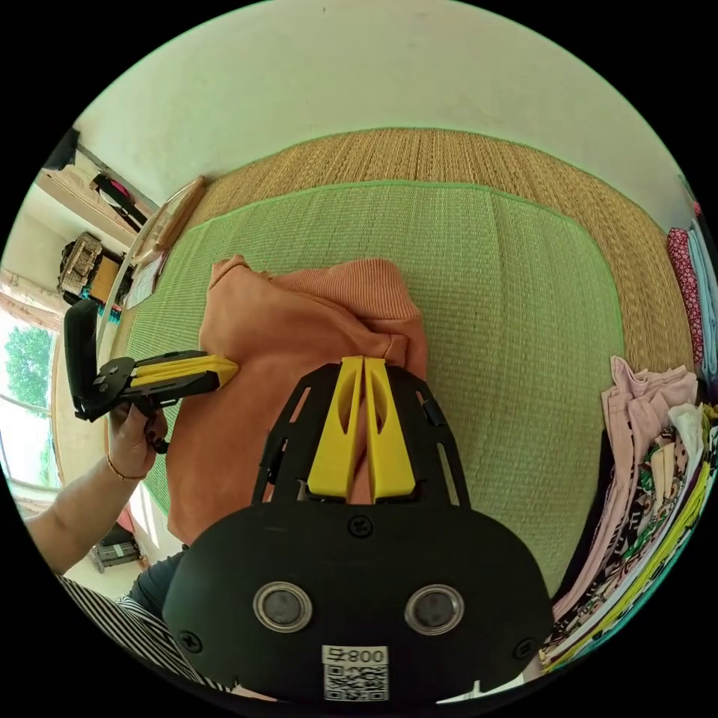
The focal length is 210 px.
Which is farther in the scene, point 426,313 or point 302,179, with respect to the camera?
point 302,179

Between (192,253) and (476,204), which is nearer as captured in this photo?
(476,204)

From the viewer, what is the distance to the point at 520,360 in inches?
7.11

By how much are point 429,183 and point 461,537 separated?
39.8 cm

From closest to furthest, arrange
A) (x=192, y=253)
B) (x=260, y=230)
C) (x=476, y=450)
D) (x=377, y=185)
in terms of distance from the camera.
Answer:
(x=476, y=450), (x=377, y=185), (x=260, y=230), (x=192, y=253)

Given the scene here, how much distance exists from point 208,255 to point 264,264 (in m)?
0.21

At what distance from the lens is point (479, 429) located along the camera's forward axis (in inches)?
6.99

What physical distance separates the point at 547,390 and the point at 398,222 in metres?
0.28

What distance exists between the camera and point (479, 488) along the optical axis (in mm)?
165

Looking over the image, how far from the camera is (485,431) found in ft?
0.57

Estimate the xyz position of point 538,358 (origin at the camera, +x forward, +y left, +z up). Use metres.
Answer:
(0.175, -0.186, 0.005)

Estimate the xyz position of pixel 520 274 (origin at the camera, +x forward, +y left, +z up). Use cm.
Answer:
(19.4, -19.0, 10.7)

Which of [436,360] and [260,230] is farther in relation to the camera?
[260,230]

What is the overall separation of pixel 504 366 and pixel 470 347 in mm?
41

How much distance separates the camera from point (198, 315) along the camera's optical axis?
0.33 m

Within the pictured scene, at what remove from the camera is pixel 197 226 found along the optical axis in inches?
16.49

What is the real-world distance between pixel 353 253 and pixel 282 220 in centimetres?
18.0

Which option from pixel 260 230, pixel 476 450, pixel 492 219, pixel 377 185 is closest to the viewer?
pixel 476 450

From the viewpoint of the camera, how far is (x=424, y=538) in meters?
0.04

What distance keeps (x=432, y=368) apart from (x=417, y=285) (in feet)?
0.32

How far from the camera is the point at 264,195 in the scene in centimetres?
35.0

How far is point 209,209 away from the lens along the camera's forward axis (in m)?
0.42

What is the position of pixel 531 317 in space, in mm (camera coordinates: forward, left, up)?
(185, -188, 51)
